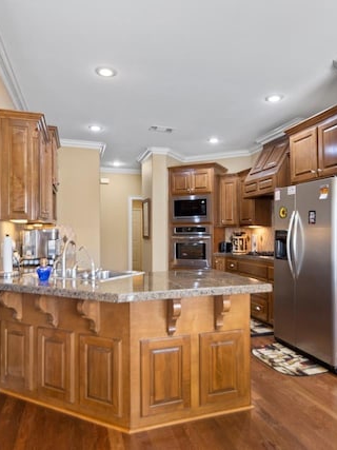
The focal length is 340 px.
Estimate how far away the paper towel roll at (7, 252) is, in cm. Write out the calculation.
Opposite edges: (7, 234), (6, 274)
Real size ≈ 31.7 cm
Apparent size = sqrt((7 - 6)^2 + (274 - 234)^2) = 40 px
Depth = focal length * real size / apparent size = 340 * 31.7 / 40 = 269.4 cm
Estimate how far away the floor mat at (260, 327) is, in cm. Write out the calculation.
Opposite edges: (250, 329), (273, 329)
Real size ≈ 29.7 cm
Apparent size = 273 - 250 = 23 px
Depth = focal length * real size / apparent size = 340 * 29.7 / 23 = 439.0 cm
